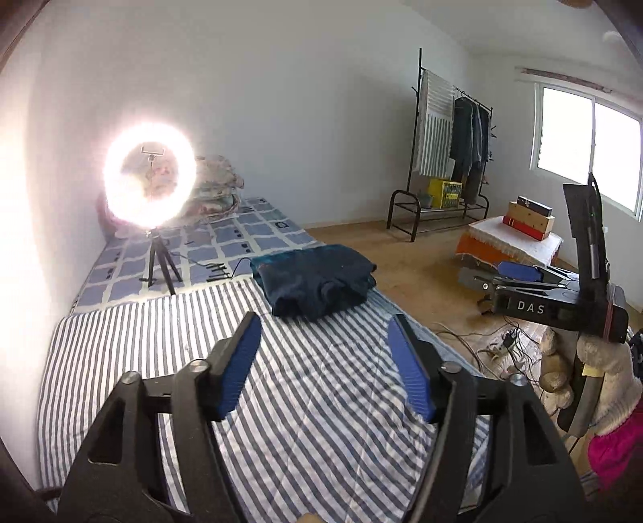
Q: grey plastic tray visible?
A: No
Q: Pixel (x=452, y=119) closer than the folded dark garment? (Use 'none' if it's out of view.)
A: No
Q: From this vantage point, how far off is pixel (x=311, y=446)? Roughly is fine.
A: Maybe 31 cm.
